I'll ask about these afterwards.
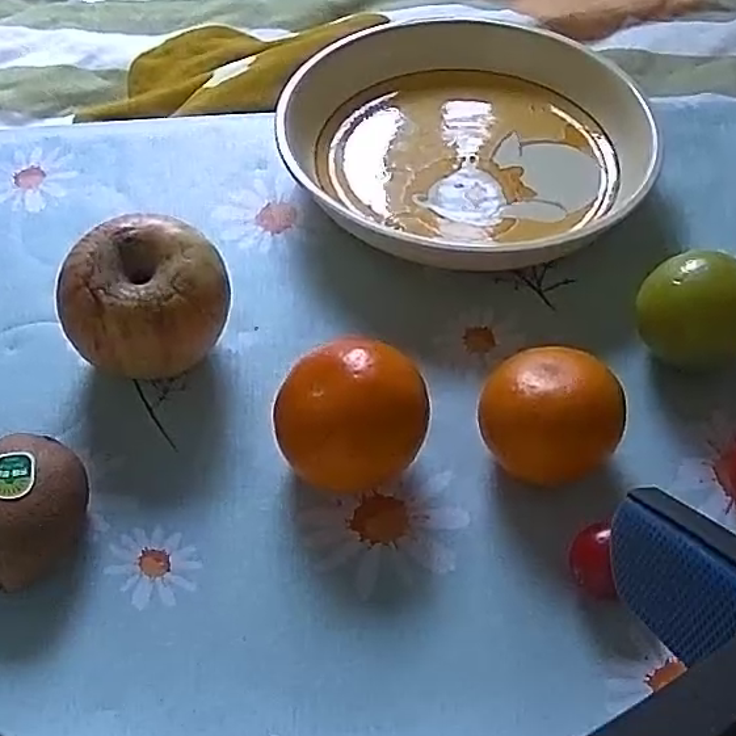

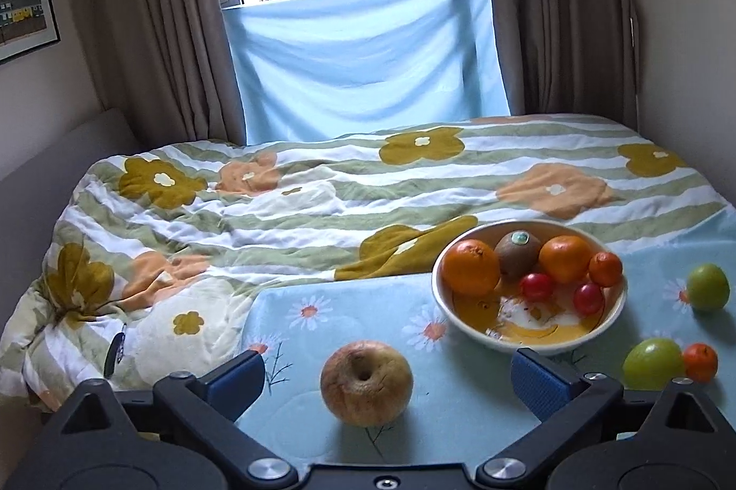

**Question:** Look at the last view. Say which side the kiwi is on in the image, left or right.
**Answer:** Right

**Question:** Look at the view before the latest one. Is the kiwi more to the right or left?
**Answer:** Left

